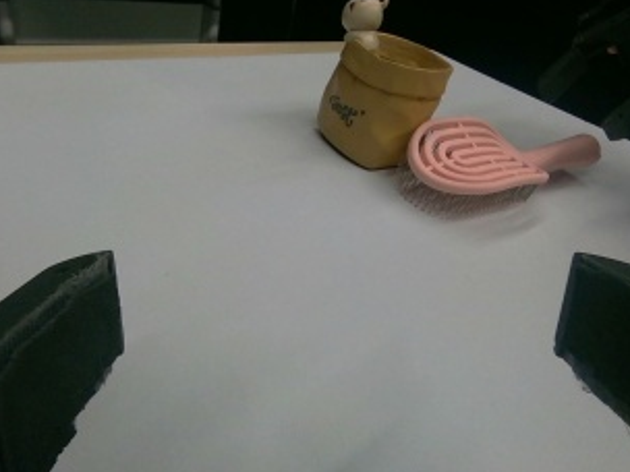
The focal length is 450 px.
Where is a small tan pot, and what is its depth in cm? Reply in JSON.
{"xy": [382, 100], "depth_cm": 29.7}
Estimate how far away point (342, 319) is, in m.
0.210
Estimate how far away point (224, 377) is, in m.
0.172
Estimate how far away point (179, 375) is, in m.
0.169
